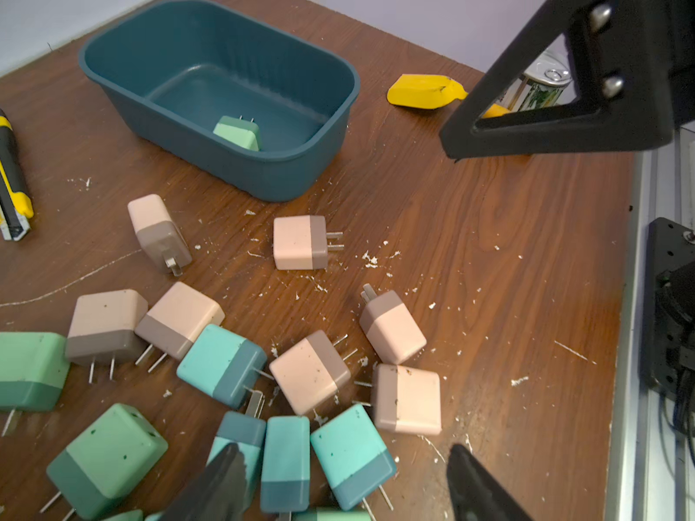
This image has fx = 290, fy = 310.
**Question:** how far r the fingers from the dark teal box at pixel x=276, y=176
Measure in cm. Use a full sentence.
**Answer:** Right now, the dark teal box at pixel x=276, y=176 is 21.8 cm from the gripper tips.

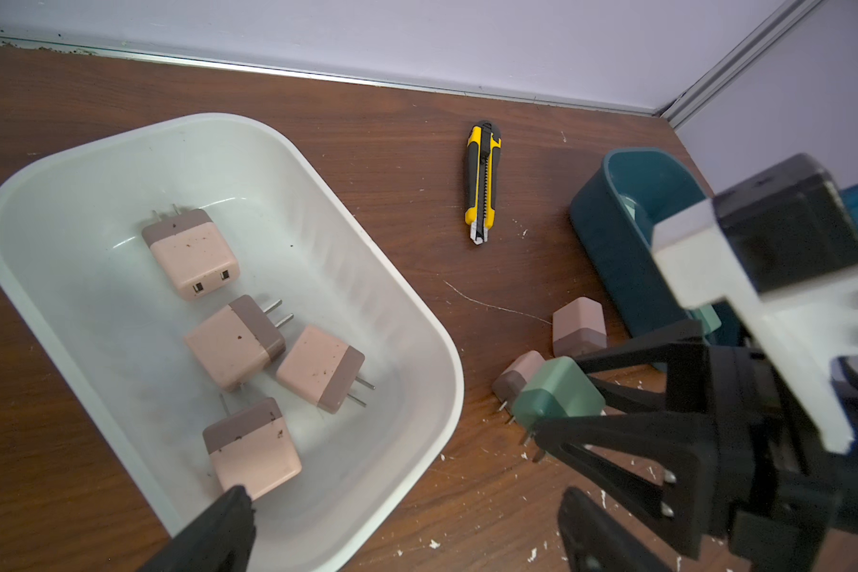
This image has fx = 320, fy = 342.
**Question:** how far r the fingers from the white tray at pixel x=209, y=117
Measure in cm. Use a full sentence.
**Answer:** Right now, the white tray is 23.8 cm from the gripper tips.

